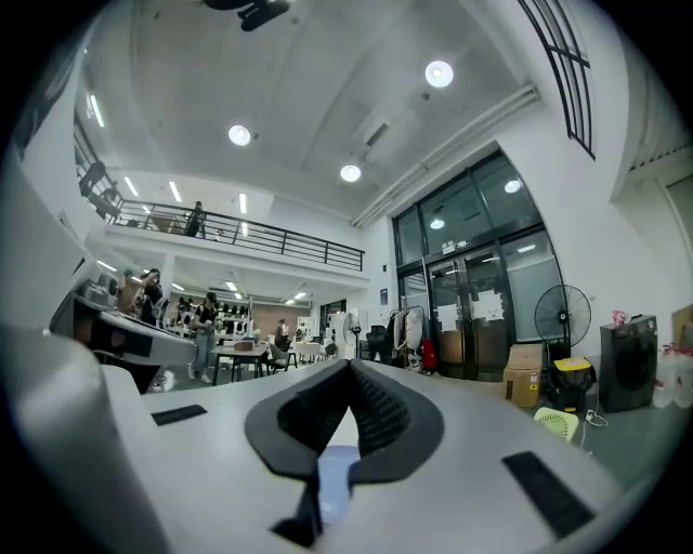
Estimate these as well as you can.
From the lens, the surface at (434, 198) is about 14.2 feet away.
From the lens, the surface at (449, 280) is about 11.9 feet away.
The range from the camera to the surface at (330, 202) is 20.0 feet.
